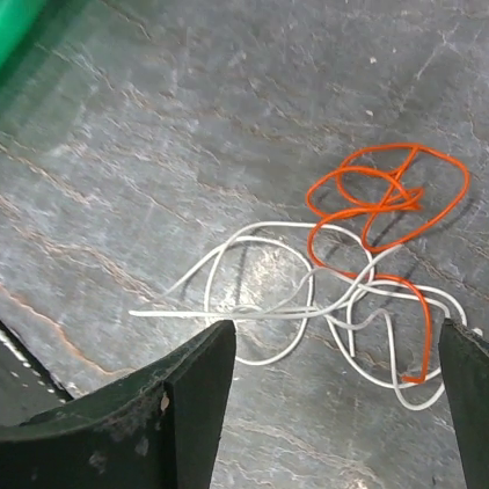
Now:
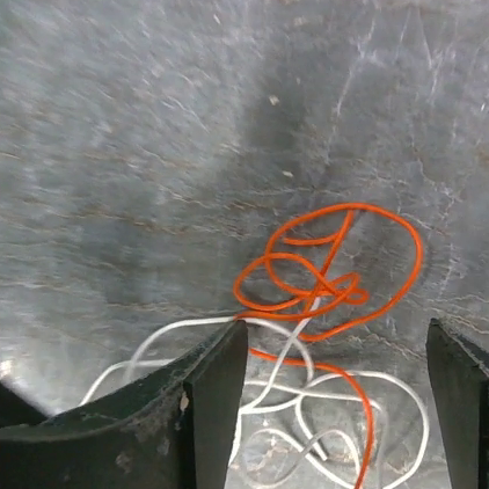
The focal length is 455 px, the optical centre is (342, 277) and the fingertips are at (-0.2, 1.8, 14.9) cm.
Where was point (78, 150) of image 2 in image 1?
[216, 66]
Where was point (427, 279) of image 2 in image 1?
[459, 213]
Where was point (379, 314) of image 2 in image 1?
[416, 233]
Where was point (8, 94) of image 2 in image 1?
[180, 20]
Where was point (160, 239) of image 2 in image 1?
[257, 141]
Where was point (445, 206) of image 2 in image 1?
[484, 159]
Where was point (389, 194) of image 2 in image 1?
[443, 142]
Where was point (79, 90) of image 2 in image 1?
[231, 27]
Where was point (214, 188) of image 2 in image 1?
[311, 112]
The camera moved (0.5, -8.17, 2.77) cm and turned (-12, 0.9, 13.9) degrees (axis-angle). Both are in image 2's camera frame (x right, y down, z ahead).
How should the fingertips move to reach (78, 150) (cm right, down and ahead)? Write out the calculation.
Match in image 1: (216, 66)
Lens distortion: small
With the camera's turn undone = (216, 66) rotated by (12, -0.9, -13.9) degrees = (126, -20)
Parallax in y = -20 - 150 = -170 px
Pixels from centre = -20 - 277 = -297 px
Depth = (focal length * move down - pixels from centre * move ahead) / parallax = (455 * (-8.17) - (-297) * 2.77) / (-170) = (-3717.35 - (-822.69)) / (-170) = -2894.66 / (-170) = 17.0 cm
Right of the camera ≈ -10.0 cm
Down from the camera ≈ -4.9 cm
Offset = (right, down, depth) - fingertips = (-10.0, -4.9, 17.0) - (-0.2, 1.8, 14.9) = (-9.8, -6.7, 2.1) cm
Would closing now pinch that exact spot? no
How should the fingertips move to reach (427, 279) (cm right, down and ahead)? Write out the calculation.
Match in image 1: (459, 213)
Lens distortion: small
With the camera's turn undone = (459, 213) rotated by (12, -0.9, -13.9) degrees = (426, 85)
Parallax in y = 85 - 279 = -194 px
Pixels from centre = 85 - 277 = -192 px
Depth = (focal length * move down - pixels from centre * move ahead) / parallax = (455 * (-8.17) - (-192) * 2.77) / (-194) = (-3717.35 - (-531.84)) / (-194) = -3185.51 / (-194) = 16.4 cm
Right of the camera = (x - centre x) * depth / focal length = (427 - 342) * 16.4 / 455 = 3.1 cm
Down from the camera = (y - centre y) * depth / focal length = (279 - 277) * 16.4 / 455 = 0.1 cm
Offset = (right, down, depth) - fingertips = (3.1, 0.1, 16.4) - (-0.2, 1.8, 14.9) = (3.3, -1.7, 1.5) cm
Would closing now pinch that exact spot? no
